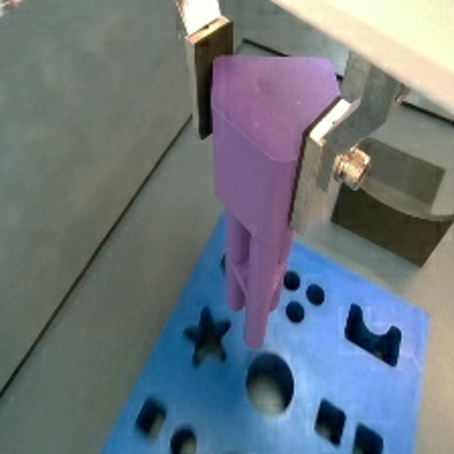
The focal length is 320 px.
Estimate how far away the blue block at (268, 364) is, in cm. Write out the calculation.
Actual size ≈ 24.0 cm
Endpoints: (154, 350), (419, 383)
Apparent size = √((419 − 154)² + (383 − 350)²) = 267 px
Distance = focal length × actual size / apparent size = 320 × 24.0 / 267 = 28.8 cm
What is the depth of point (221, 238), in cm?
34.8
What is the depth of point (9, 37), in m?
0.336
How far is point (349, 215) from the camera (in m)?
0.399
